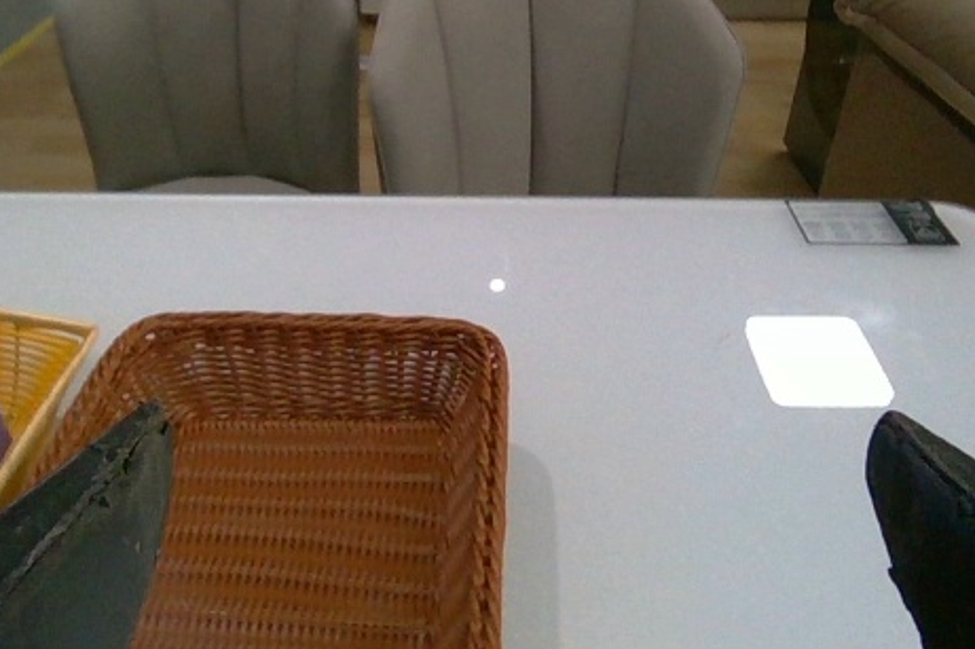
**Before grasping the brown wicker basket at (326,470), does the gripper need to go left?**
Yes.

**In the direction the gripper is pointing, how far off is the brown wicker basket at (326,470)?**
The brown wicker basket at (326,470): 29.6 centimeters.

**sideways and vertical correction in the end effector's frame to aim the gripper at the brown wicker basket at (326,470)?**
The gripper should go 8.4 centimeters left and 30.2 centimeters down.

